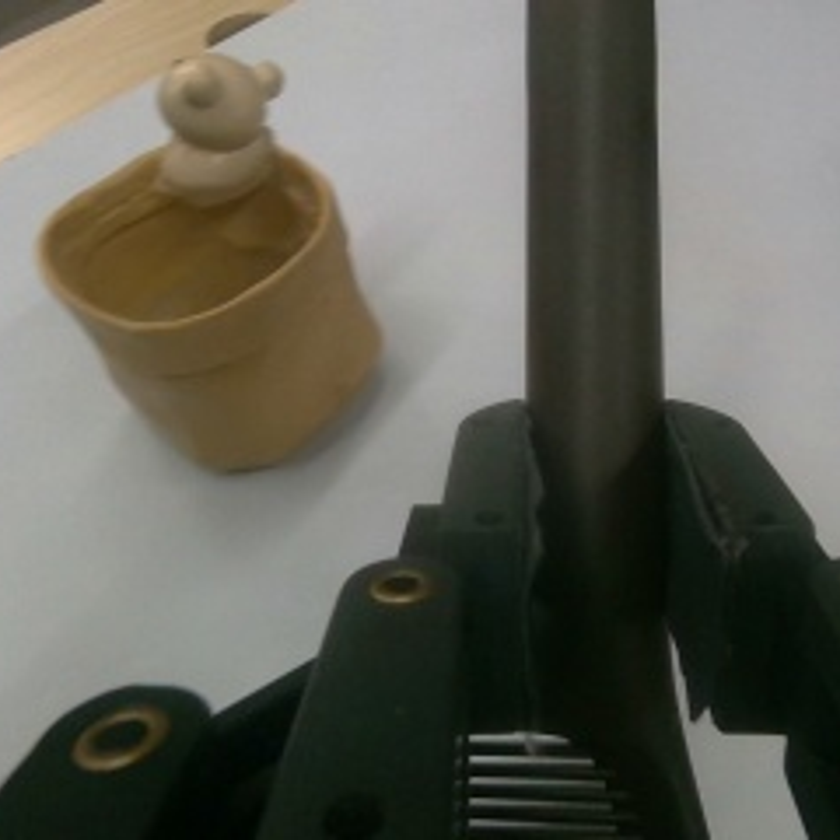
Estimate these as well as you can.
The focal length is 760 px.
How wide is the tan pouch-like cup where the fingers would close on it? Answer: approximately 7.2 centimeters
